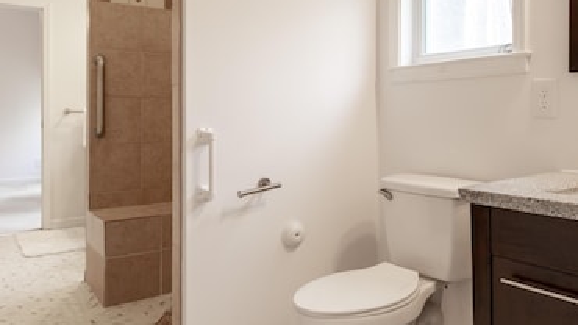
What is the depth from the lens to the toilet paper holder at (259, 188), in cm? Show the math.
Edge pixels: (237, 195), (281, 183)
Real span across the view ≈ 18.4 cm
Span in the image = √((281 - 237)² + (195 - 183)²) = 46 px
Focal length ≈ 500 px
Distance from the camera = focal length · real span / span in the image = 500 · 18.4 / 46 = 200.0 cm
